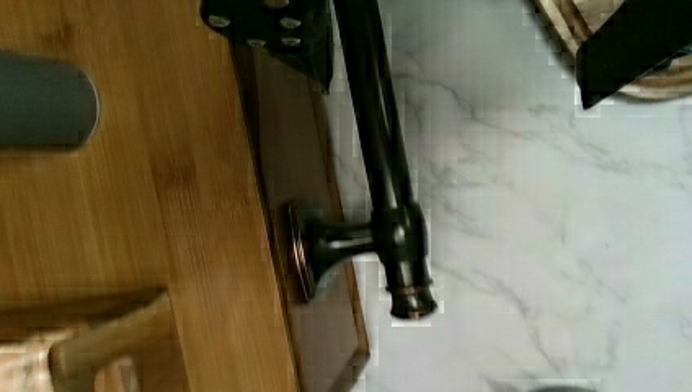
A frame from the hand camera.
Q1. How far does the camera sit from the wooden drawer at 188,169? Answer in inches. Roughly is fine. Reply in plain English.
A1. 9 inches or so.

